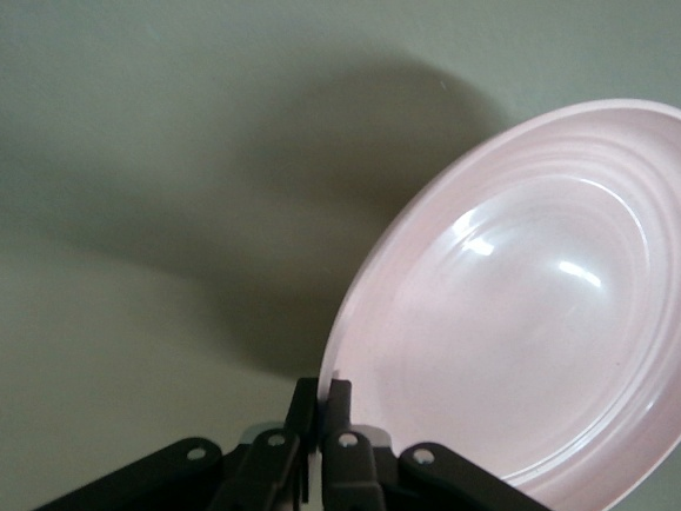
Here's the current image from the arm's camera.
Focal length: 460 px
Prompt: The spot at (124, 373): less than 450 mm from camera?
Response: yes

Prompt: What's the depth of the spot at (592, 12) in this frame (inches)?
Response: Looks like 9.0 in.

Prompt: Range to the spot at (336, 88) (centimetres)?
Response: The spot at (336, 88) sits about 22.8 cm away.

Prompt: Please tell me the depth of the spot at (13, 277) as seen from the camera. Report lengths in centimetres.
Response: Somewhere near 24.3 cm.

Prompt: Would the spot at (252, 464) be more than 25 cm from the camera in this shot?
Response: no

